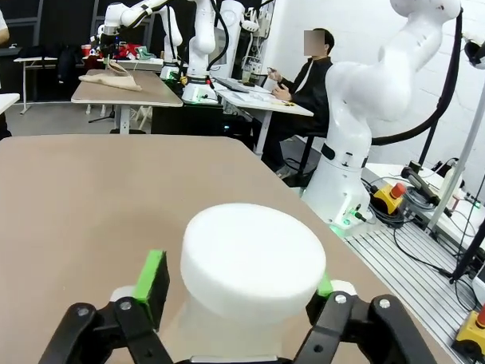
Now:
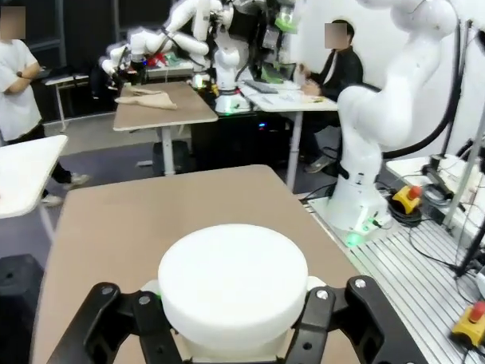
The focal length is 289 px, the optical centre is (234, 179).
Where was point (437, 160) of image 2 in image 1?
[417, 166]
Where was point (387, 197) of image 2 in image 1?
[368, 192]
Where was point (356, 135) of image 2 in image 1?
[346, 110]
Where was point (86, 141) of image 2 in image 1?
[44, 125]
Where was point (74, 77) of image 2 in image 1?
[43, 58]
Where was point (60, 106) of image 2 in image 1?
[24, 86]
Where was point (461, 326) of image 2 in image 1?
[468, 331]
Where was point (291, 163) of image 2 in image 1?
hidden
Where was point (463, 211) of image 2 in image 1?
[449, 217]
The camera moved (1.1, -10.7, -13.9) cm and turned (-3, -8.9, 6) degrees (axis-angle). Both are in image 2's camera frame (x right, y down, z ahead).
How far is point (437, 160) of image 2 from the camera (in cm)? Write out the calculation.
Match in image 1: (417, 166)
Lens distortion: too large to triangulate
Depth ≈ 102.3 cm
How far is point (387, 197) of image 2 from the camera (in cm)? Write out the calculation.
Match in image 1: (368, 192)
Lens distortion: too large to triangulate
Depth ≈ 91.7 cm
